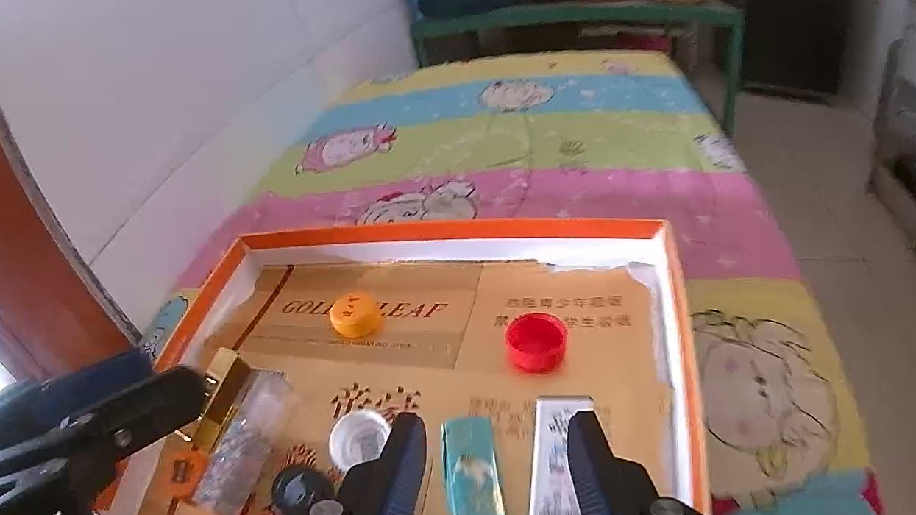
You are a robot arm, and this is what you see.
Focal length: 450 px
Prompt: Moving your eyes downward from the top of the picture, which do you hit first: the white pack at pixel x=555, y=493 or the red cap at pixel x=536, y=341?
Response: The red cap.

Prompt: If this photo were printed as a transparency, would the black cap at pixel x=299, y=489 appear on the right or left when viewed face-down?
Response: Right.

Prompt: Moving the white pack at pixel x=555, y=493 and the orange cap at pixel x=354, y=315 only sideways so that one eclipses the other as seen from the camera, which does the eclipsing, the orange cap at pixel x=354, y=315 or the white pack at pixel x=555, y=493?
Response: The white pack.

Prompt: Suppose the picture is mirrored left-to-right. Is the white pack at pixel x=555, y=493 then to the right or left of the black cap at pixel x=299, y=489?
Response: Left.

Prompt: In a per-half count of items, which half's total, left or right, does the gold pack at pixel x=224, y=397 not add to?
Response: Right.

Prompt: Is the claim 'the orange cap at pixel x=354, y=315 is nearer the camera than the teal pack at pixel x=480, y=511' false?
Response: Yes.

